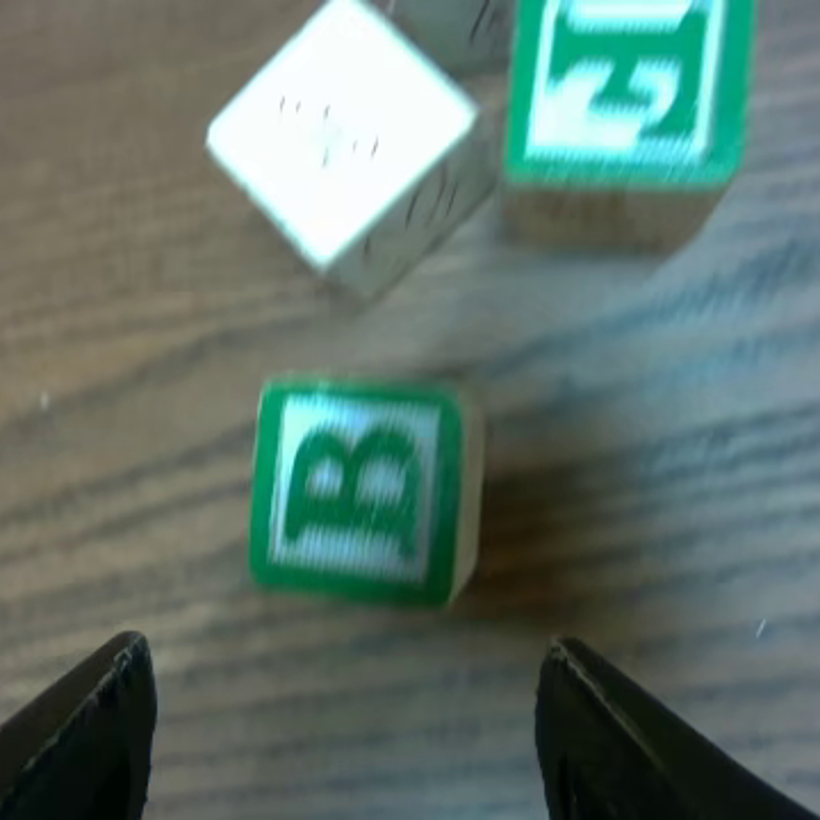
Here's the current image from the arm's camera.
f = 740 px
Relative to the hand, does the wooden block at (629,69) fall on the left or right?

I'm going with right.

Quick one: depth of the wooden block at (629,69)?

It's 96 millimeters away.

